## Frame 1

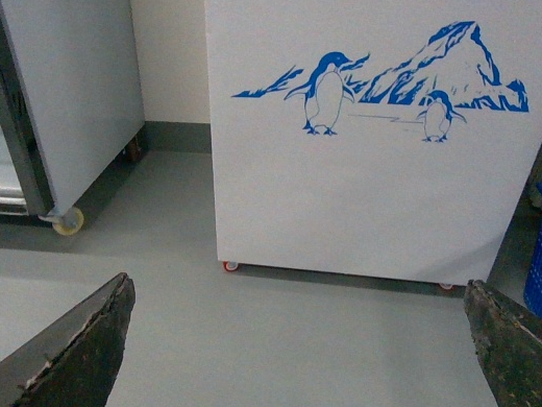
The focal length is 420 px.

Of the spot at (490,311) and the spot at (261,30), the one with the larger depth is the spot at (261,30).
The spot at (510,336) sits 8.4 centimeters from the camera.
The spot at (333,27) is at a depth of 55.7 centimeters.
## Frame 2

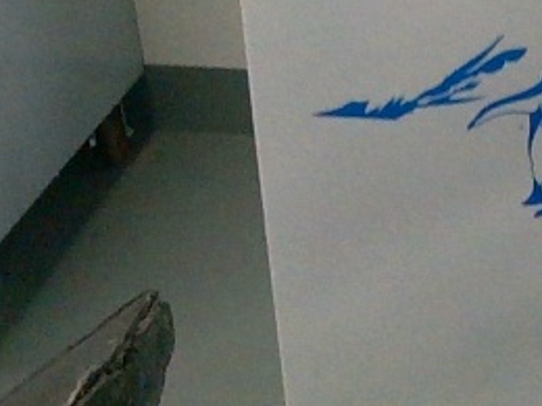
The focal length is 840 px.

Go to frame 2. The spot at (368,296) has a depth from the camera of 48.9 centimeters.
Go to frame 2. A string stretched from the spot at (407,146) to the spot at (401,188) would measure 2.6 centimeters.
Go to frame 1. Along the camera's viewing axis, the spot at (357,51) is 56.6 centimeters out.
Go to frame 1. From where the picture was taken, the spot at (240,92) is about 61.6 centimeters away.
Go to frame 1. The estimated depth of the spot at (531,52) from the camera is 53.6 centimeters.
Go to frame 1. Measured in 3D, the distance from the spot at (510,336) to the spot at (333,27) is 54.1 centimeters.
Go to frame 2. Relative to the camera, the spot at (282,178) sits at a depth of 46.2 centimeters.
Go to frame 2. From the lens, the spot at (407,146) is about 42.5 centimeters away.
